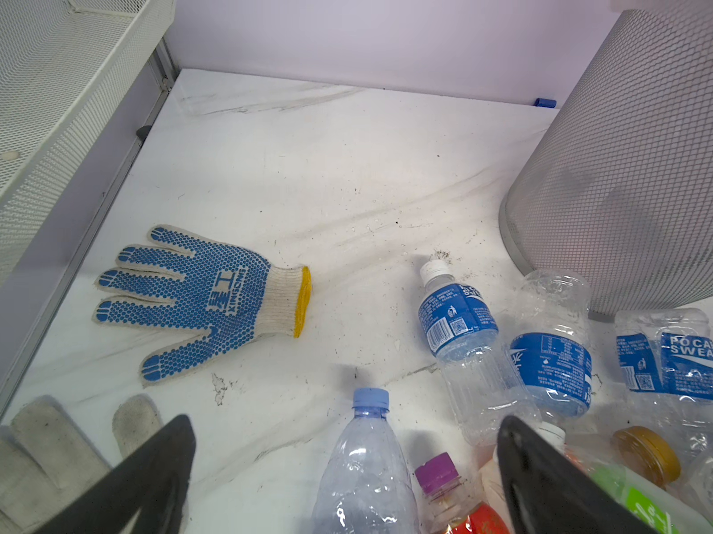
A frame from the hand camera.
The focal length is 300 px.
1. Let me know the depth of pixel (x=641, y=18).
21.1 cm.
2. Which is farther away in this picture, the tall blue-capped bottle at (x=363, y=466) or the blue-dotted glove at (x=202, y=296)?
The blue-dotted glove.
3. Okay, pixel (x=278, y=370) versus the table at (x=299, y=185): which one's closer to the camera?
Pixel (x=278, y=370).
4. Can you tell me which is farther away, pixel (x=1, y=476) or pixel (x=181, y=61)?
Pixel (x=181, y=61).
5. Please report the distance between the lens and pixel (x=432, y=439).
28.0 cm.
